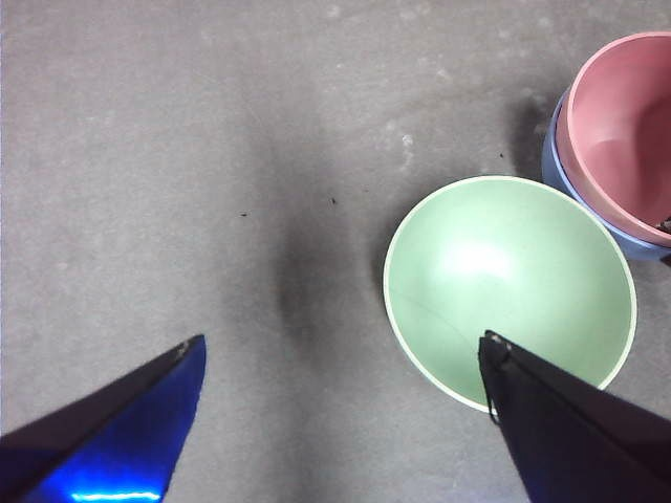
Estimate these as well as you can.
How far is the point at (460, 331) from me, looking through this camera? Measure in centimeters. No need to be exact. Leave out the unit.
34

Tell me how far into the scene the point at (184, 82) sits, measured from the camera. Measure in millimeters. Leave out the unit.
441

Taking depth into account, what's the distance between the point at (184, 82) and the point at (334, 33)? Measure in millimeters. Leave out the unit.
150

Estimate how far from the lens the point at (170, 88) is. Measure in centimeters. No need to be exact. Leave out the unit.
44

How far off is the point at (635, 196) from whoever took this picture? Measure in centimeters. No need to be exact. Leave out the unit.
38

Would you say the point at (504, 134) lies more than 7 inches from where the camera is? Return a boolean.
True

